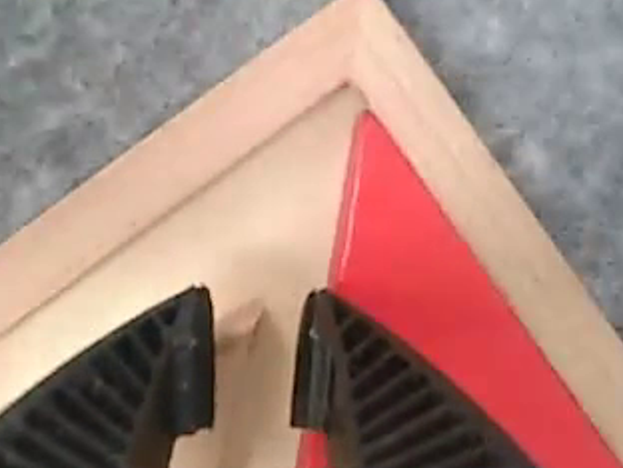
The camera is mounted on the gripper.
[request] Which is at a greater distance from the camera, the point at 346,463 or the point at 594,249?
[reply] the point at 594,249
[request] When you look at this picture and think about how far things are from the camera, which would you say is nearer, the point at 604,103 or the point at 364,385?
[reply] the point at 364,385
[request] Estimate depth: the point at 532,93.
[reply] ~133 mm
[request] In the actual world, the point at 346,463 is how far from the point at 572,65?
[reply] ~69 mm
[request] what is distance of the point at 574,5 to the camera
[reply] ~131 mm
